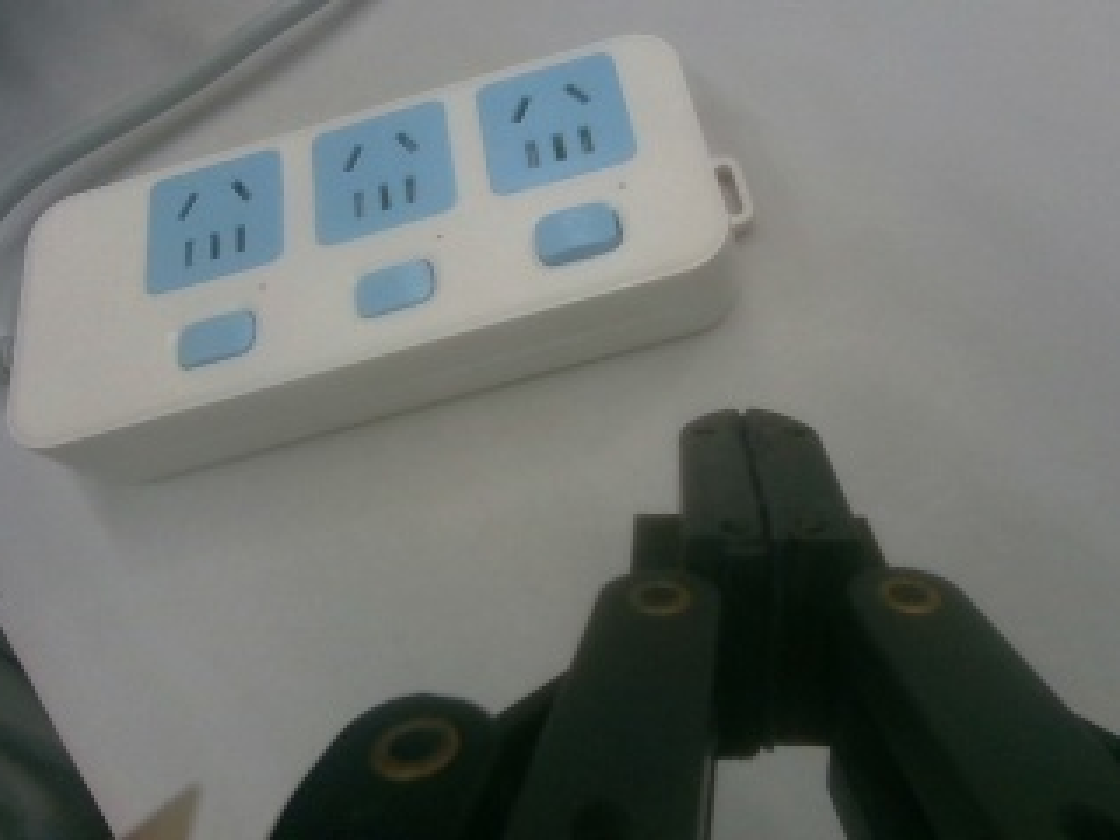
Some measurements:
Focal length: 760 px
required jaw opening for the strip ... 72mm
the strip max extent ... 175mm
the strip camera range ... 170mm
